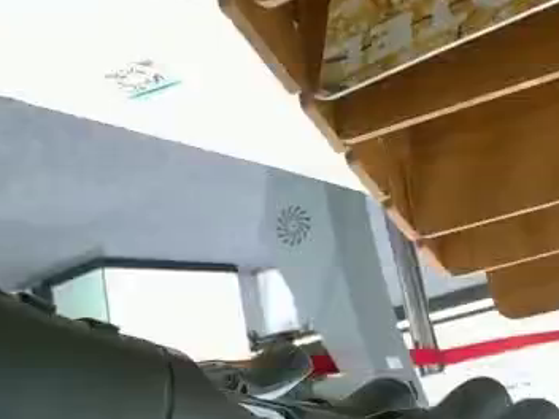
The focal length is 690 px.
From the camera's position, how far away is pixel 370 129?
185mm

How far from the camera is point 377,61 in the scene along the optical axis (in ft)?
0.405

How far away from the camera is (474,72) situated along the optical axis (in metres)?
0.174

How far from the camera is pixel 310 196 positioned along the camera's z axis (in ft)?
5.271

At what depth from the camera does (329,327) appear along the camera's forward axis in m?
1.561

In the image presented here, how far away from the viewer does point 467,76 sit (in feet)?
0.571
